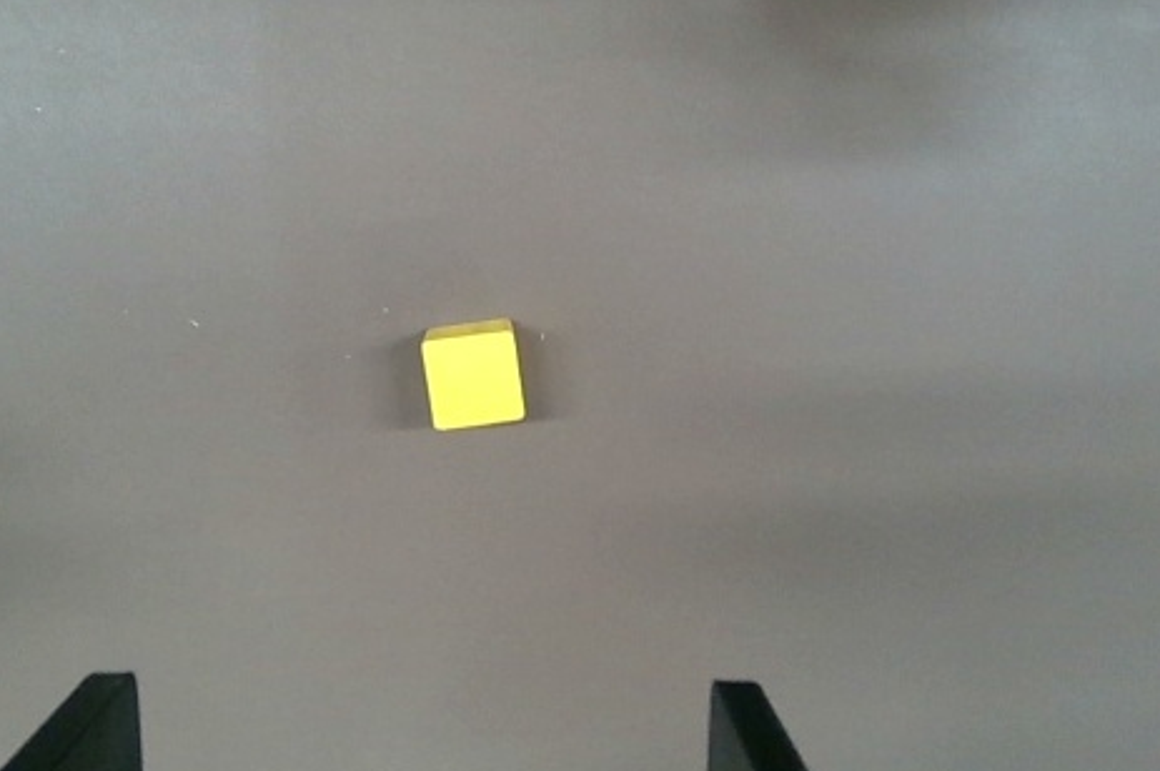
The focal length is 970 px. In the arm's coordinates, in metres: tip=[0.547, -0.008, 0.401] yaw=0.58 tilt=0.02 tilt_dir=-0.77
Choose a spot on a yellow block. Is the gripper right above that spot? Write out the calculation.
Yellow block: at (472, 376)
Going straight down, the gripper lands at: (467, 371)
Error right in the picture: about 0.002 m
Error up in the picture: about -0.002 m
Picture right, in the arm's axes = (cos(yaw), sin(yaw)) = (cos(0.58), sin(0.58)) = (0.836, 0.548)
Picture up, in the arm's axes = (-sin(yaw), cos(yaw)) = (-0.548, 0.836)
Move = error right * picture right + error up * picture up = 0.002 * (0.836, 0.548) + (-0.002) * (-0.548, 0.836) = (0.003, -0.001) m
Target = tip + move = (0.547, -0.008) + (0.003, -0.001) = (0.550, -0.009) m
Length of the move = sqrt(0.003^2 + (-0.001)^2) = 0.003 m
Lined up (within 0.02 m)? 0.003 < 0.02, so yes
